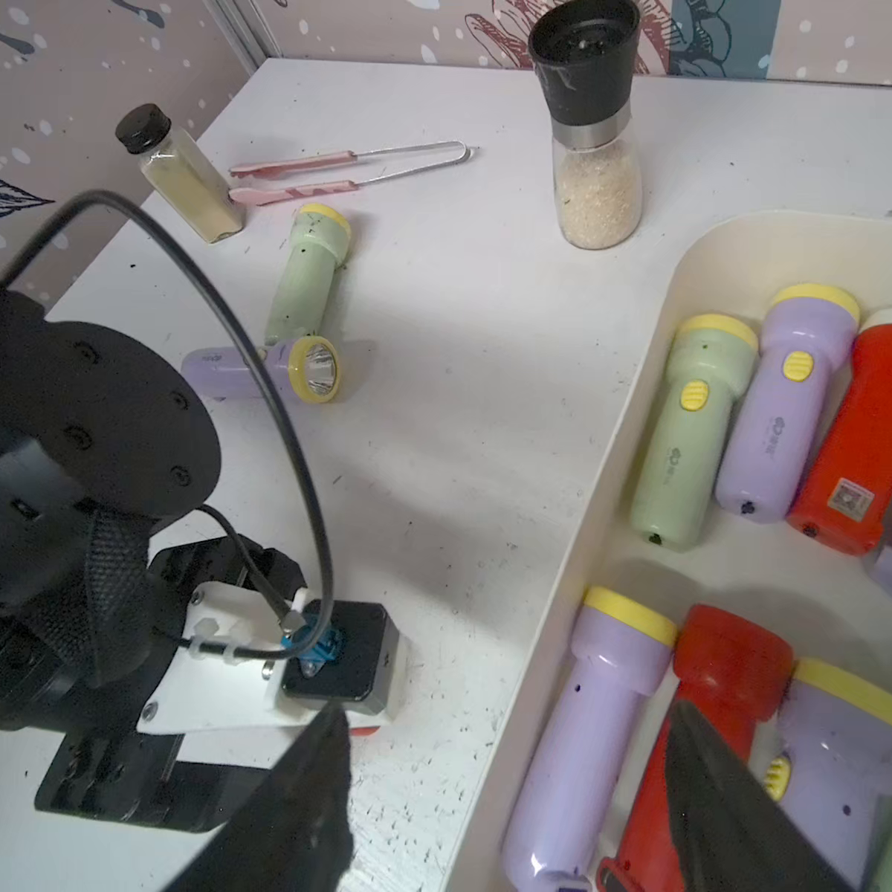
Input: how far till the fingertips are even with the small spice jar at (588, 32)
Output: I'd say 29.3 centimetres.
Input: Compute the x-y correction (gripper frame, no approach) needed to point the gripper at the small spice jar at (588, 32).
Output: 4.3 centimetres to the right and 15.6 centimetres up.
Input: what's the forward distance to the red flashlight at (731, 658) from the fingertips along the gripper's axis
Output: 8.9 centimetres in the pointing direction.
Input: What left-right shift would put the TCP in line with the red flashlight at (731, 658)?
Output: It comes to 9.3 centimetres to the right.
